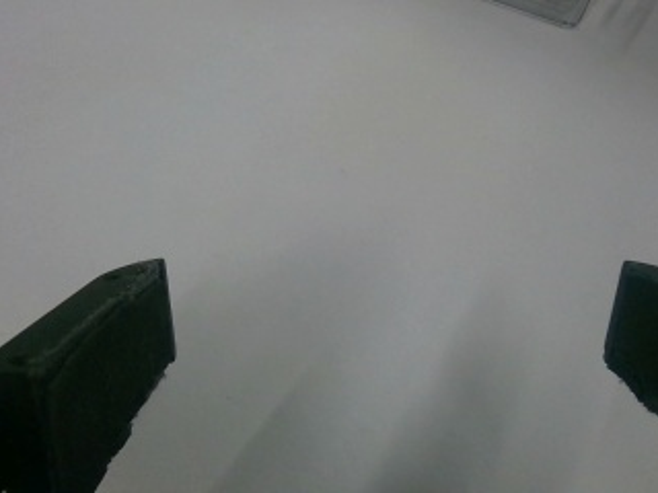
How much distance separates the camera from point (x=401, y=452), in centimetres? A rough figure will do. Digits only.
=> 13
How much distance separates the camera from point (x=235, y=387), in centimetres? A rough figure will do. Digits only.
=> 14
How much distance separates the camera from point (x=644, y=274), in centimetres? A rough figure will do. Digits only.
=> 8
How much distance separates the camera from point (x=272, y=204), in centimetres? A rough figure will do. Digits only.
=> 18
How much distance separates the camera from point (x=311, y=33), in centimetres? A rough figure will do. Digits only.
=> 26
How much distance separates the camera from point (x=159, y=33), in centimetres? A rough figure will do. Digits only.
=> 26
